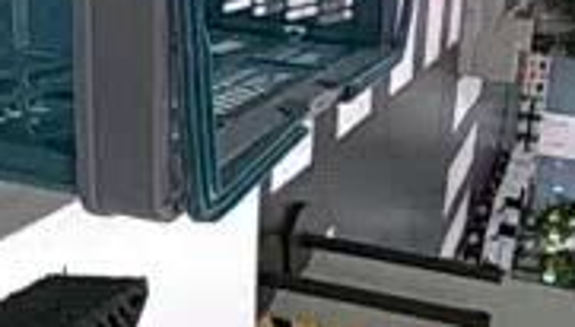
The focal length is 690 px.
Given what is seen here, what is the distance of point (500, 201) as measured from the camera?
10.15m

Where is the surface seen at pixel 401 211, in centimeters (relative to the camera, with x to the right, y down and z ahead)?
(85.5, 35.0, 511.1)

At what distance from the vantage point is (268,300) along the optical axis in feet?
9.22

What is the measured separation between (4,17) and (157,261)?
31.4cm

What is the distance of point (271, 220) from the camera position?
2.80m

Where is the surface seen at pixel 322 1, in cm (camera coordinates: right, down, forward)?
(2.6, -12.1, 50.9)

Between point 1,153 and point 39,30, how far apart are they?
46 mm

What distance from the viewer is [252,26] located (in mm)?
524

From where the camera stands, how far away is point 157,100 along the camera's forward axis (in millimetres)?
229

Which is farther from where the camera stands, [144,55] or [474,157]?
[474,157]

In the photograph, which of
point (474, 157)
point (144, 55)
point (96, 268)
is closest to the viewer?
point (144, 55)

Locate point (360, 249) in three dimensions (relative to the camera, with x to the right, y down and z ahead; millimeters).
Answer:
(315, 356, 2940)

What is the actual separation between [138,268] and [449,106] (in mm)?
6004

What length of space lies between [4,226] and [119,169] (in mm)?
142

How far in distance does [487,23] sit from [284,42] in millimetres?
7179

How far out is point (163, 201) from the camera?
23.9cm

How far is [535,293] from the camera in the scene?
302.9 cm

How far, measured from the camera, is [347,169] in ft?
11.84

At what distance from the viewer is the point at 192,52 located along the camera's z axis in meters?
0.23

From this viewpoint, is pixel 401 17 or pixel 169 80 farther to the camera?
pixel 401 17

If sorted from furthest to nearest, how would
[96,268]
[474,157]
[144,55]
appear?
[474,157] → [96,268] → [144,55]

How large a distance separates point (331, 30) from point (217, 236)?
0.23 metres

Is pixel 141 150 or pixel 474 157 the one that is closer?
pixel 141 150
